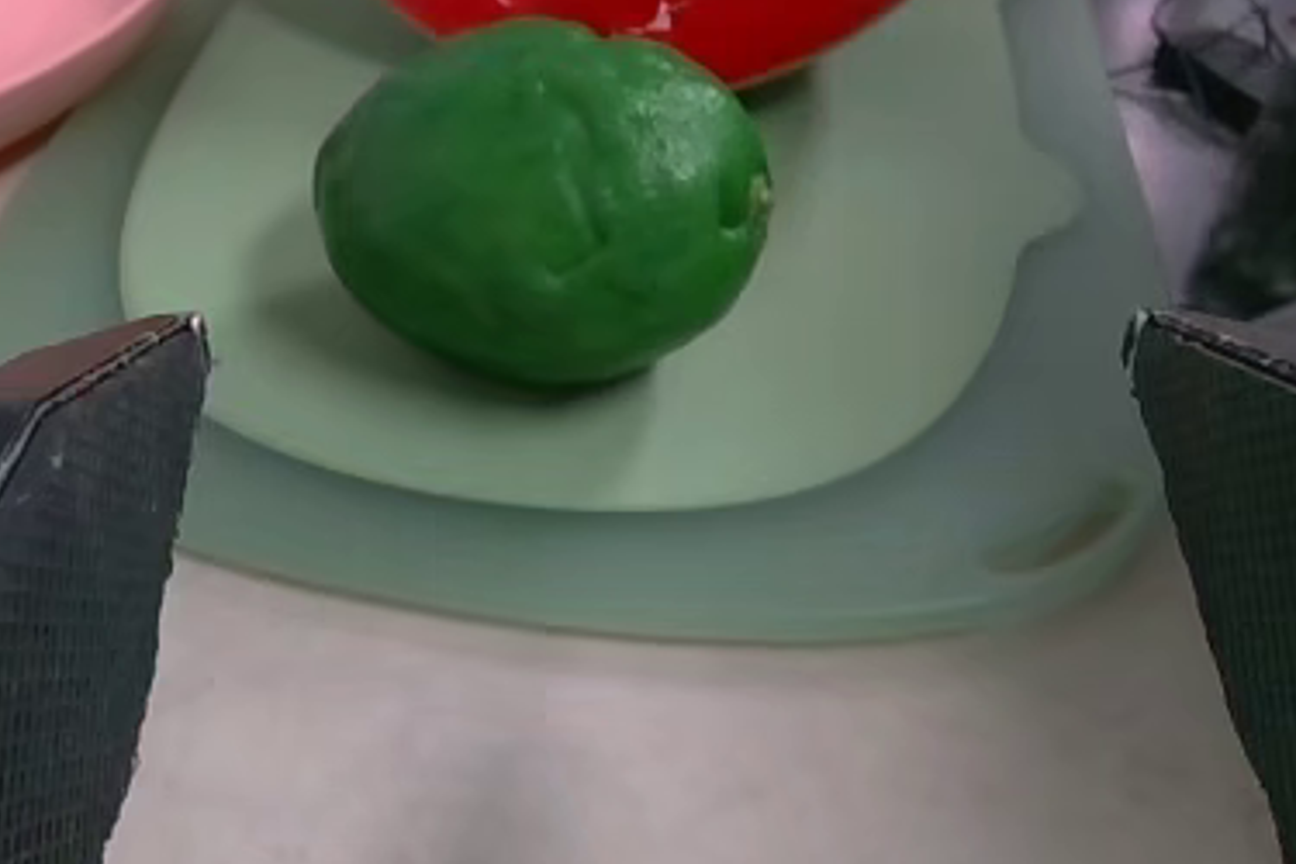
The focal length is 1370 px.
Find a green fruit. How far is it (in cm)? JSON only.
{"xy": [540, 198], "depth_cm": 18.1}
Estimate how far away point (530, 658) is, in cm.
18.1
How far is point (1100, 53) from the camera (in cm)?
30.5
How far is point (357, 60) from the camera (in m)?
0.292
